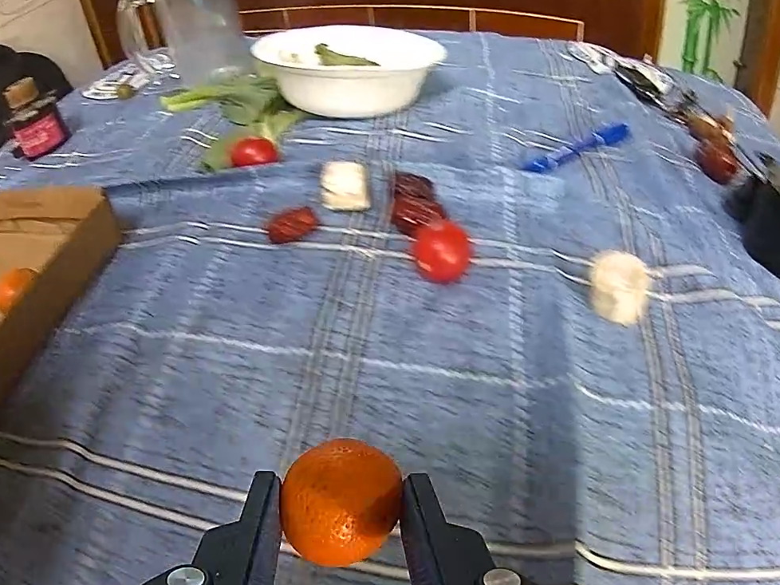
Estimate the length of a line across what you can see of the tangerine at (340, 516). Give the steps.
Real size ~ 3.1 cm
Edge pixels: (340, 439), (340, 566)
Size in the image = 566 - 439 = 127 px
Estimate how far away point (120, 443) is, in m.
0.20
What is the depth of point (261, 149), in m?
0.30
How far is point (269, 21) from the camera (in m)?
0.87
